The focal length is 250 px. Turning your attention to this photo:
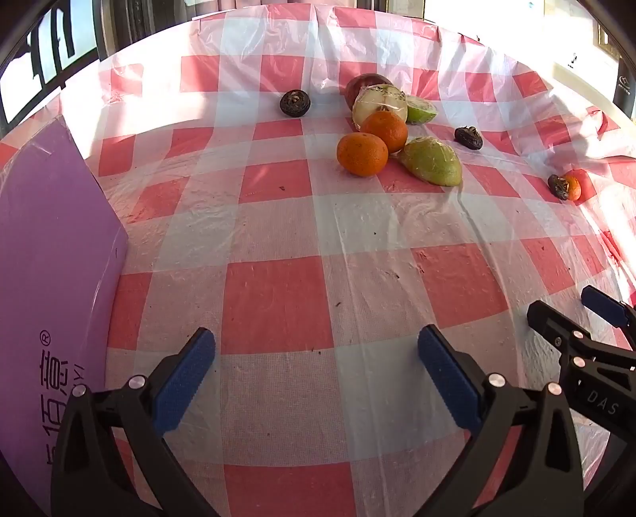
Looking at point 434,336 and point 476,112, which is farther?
point 476,112

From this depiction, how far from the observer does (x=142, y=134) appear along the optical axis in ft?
0.77

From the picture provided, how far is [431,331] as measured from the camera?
10.0cm

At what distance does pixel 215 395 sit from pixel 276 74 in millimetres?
345

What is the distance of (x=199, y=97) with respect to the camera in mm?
244

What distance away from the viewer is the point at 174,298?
12.8 cm

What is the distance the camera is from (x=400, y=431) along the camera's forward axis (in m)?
0.09

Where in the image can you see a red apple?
(359, 85)

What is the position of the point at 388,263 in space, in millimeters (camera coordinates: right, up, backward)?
(43, -1, -141)

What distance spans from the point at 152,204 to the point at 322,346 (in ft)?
0.63

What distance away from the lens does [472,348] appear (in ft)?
0.35

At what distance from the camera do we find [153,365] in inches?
4.06

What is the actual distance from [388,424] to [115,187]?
1.118 feet

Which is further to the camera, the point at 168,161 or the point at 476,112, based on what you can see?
the point at 476,112

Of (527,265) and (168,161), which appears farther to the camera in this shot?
(168,161)

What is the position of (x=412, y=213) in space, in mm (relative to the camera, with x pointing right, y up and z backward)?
(69, 35, -168)

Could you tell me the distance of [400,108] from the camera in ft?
0.71

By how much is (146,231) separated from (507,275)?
0.28m
